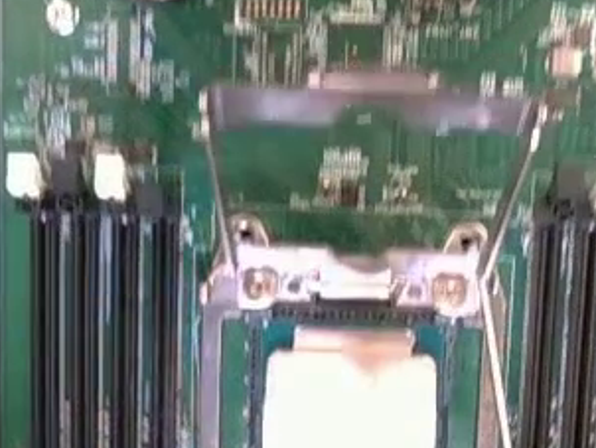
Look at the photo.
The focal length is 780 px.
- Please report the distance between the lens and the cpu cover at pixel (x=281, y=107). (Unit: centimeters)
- around 19.5 cm
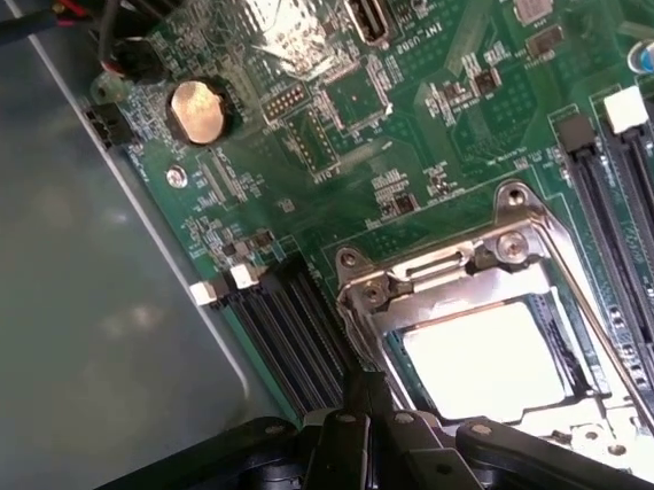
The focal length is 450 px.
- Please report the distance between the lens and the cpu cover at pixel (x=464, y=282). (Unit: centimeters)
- around 13.6 cm
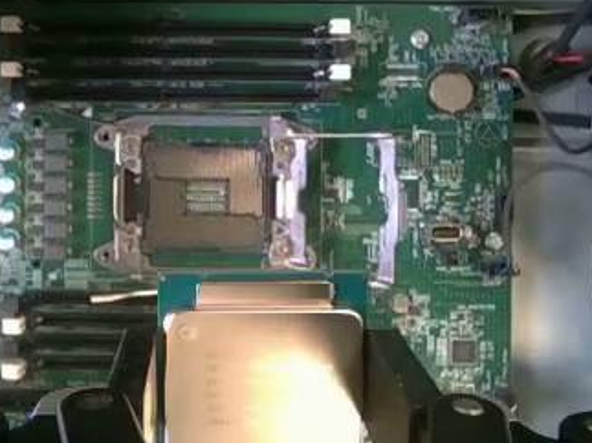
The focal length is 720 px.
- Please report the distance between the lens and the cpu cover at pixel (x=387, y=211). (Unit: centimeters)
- around 34.5 cm
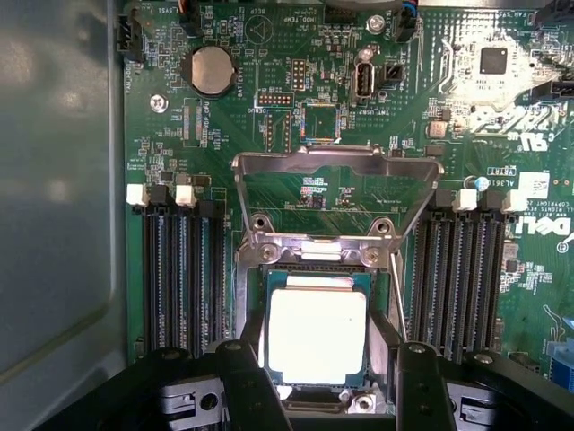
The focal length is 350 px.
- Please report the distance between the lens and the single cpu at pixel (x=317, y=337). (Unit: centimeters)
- around 15.7 cm
